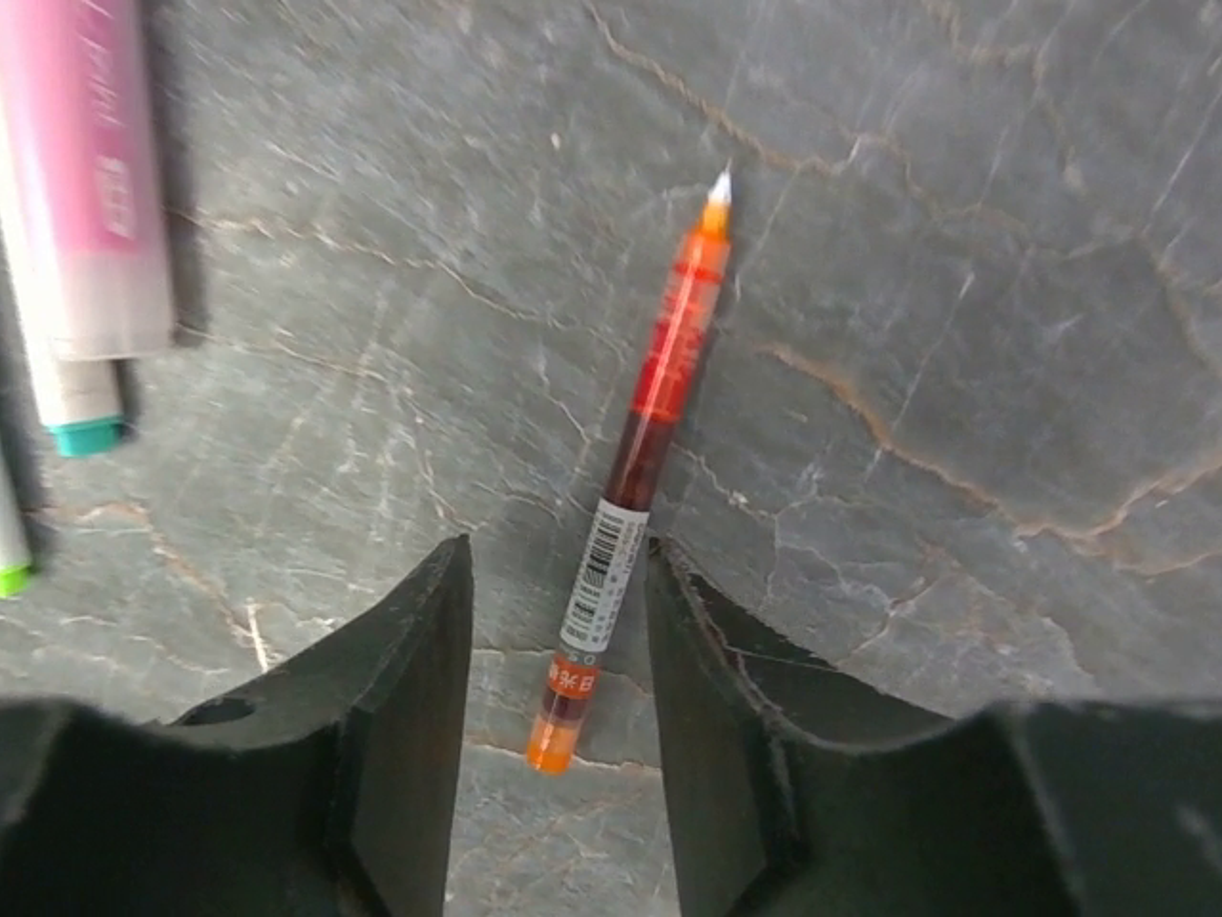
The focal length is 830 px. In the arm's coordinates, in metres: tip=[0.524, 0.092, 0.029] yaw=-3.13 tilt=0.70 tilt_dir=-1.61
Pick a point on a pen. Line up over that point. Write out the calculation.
Pen: pixel (705, 249)
Spot straight below the gripper: (557, 529)
Offset right in the image: about 0.027 m
Offset up in the image: about 0.054 m
Image right, in the arm's axes = (cos(yaw), sin(yaw)) = (cos(-3.13), sin(-3.13)) = (-1.000, -0.012)
Image up, in the arm's axes = (-sin(yaw), cos(yaw)) = (0.012, -1.000)
Move = offset right * image right + offset up * image up = 0.027 * (-1.000, -0.012) + 0.054 * (0.012, -1.000) = (-0.026, -0.054) m
Goal = tip + move = (0.524, 0.092) + (-0.026, -0.054) = (0.498, 0.038) m
Length of the move = sqrt((-0.026)^2 + (-0.054)^2) = 0.060 m
Lined up before moving (within 0.02 m)? 0.060 >= 0.02, so no
